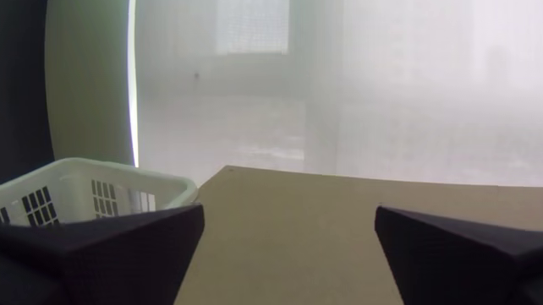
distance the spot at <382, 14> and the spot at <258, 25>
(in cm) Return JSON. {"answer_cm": 28.9}
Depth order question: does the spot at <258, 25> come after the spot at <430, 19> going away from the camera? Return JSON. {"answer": true}
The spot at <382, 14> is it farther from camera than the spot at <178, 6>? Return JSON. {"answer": false}
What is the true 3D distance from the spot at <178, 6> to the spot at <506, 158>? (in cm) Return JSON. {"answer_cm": 94.0}
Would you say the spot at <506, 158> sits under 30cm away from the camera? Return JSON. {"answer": false}
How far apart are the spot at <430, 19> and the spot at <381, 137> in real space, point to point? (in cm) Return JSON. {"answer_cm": 29.9}
